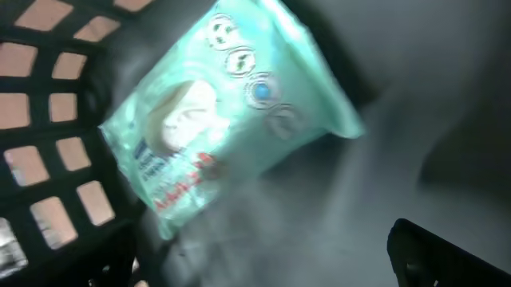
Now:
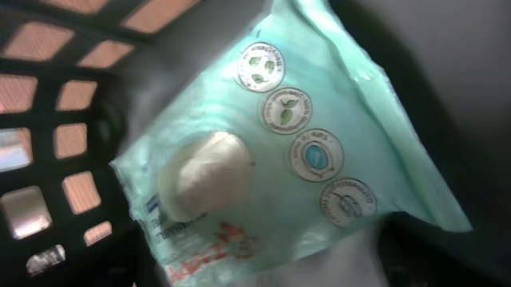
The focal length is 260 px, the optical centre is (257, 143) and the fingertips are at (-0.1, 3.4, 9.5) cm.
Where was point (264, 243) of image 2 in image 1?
[231, 164]
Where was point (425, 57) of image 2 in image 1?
[339, 22]
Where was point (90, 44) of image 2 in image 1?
[86, 18]
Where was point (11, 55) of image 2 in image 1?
[19, 26]
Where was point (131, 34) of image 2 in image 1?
[120, 11]
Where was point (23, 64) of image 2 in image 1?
[28, 33]
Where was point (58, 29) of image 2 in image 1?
[60, 4]
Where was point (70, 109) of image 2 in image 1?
[64, 78]
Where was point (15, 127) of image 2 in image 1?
[15, 92]
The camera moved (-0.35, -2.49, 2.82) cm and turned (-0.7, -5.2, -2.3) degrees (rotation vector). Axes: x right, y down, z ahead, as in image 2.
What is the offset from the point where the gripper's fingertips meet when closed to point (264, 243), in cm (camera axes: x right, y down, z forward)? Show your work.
In image 1: (231, 164)
Lens distortion: small
Corrected for the turn = (231, 164) rotated by (0.7, 5.2, 2.3) degrees = (254, 160)
Shift in y = 160 - 243 = -83 px
Pixels from centre = 160 - 143 = 17 px
Depth = (focal length * move down - pixels from centre * move ahead) / shift = (260 * (-2.49) - 17 * 2.82) / (-83) = (-647.4 - 47.94) / (-83) = -695.34 / (-83) = 8.4 cm
Right of the camera = (x - centre x) * depth / focal length = (264 - 257) * 8.4 / 260 = 0.2 cm
Down from the camera = (y - centre y) * depth / focal length = (243 - 143) * 8.4 / 260 = 3.2 cm
From the fingertips = (right, down, depth) - fingertips = (0.2, 3.2, 8.4) - (-0.1, 3.4, 9.5) = (0.3, -0.2, -1.1) cm
Is that point where the fingertips would close? yes
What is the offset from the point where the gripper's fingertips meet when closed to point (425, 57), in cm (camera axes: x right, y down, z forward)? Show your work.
In image 1: (339, 22)
Lens distortion: small
Corrected for the turn = (339, 22) rotated by (0.7, 5.2, 2.3) degrees = (371, 18)
Shift in x = 371 - 425 = -54 px
Pixels from centre = 371 - 257 = 114 px
Depth = (focal length * move right - pixels from centre * move ahead) / shift = (260 * (-0.35) - 114 * 2.82) / (-54) = (-91 - 321.48) / (-54) = -412.48 / (-54) = 7.6 cm
Right of the camera = (x - centre x) * depth / focal length = (425 - 257) * 7.6 / 260 = 4.9 cm
Down from the camera = (y - centre y) * depth / focal length = (57 - 143) * 7.6 / 260 = -2.5 cm
From the fingertips = (right, down, depth) - fingertips = (4.9, -2.5, 7.6) - (-0.1, 3.4, 9.5) = (5.0, -5.9, -1.9) cm
Is that point where the fingertips would close? no
